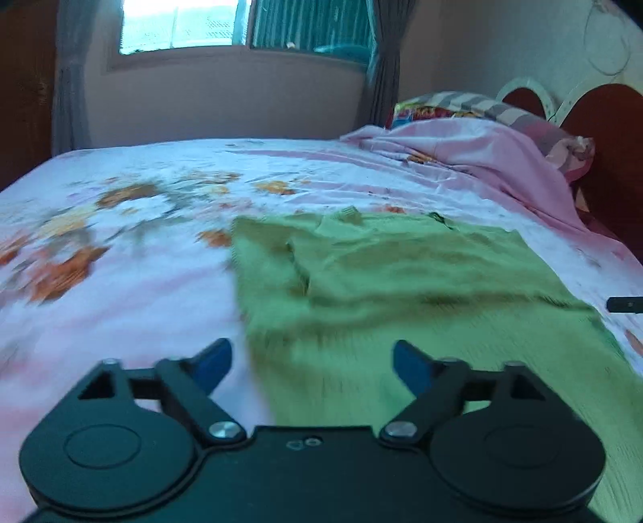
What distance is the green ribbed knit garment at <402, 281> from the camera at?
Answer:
271 mm.
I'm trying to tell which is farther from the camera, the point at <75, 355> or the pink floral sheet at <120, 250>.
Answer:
The pink floral sheet at <120, 250>.
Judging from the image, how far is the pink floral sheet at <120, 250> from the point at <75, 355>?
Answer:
146 mm.
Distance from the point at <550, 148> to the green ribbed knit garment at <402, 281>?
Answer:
773 mm.
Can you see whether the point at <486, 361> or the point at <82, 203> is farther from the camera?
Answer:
The point at <82, 203>.
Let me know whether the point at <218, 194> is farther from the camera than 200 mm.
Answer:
Yes.
